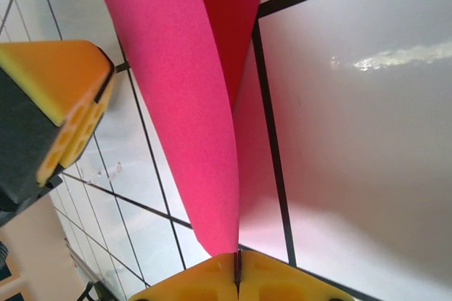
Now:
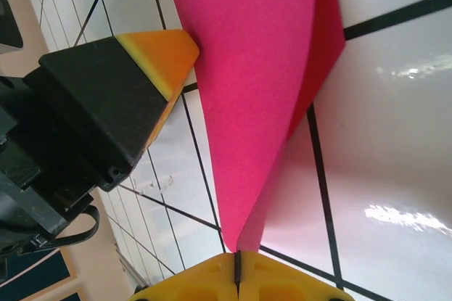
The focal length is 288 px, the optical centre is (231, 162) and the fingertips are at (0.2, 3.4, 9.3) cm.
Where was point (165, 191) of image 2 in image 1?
[113, 179]
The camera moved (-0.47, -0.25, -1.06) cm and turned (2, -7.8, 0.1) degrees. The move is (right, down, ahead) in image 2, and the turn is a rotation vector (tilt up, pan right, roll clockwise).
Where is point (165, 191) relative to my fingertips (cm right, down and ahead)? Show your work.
In image 1: (113, 179)
Lens distortion: small
With the camera's turn undone = (113, 179) rotated by (-2, 7.8, -0.1) degrees = (156, 188)
Parallax in x = 156 - 165 = -9 px, too small to triangulate
Depth by eye ≈ 27.7 cm
Right of the camera ≈ -6.5 cm
Down from the camera ≈ 2.8 cm
From the fingertips = (right, down, depth) - fingertips = (-6.5, 2.8, 27.7) - (0.2, 3.4, 9.3) = (-6.7, -0.6, 18.4) cm
If I closed now, would that point be between the fingertips? no
